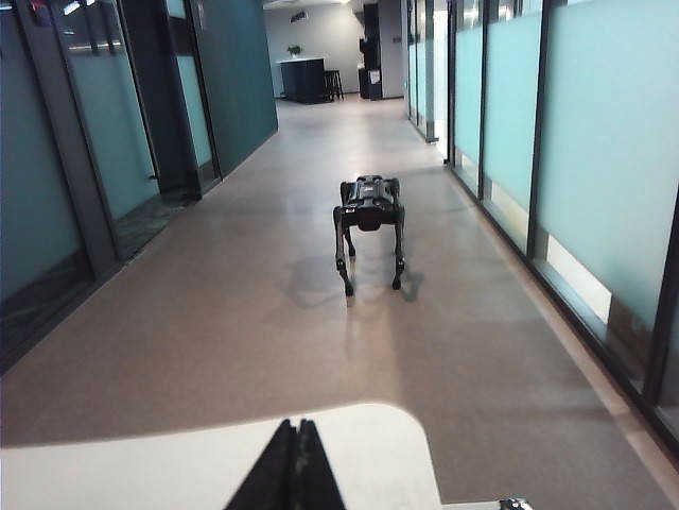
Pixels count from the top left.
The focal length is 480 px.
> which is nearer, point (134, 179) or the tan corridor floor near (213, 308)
The tan corridor floor near (213, 308), I think.
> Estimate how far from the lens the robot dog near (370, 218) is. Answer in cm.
Maybe 197.1 centimetres.
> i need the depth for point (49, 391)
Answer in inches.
61.6 inches or so.
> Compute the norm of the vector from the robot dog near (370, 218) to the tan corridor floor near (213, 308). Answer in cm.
Approximately 73.6 centimetres.
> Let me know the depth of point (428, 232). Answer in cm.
It's about 252.6 centimetres away.
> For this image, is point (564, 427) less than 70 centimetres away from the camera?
no
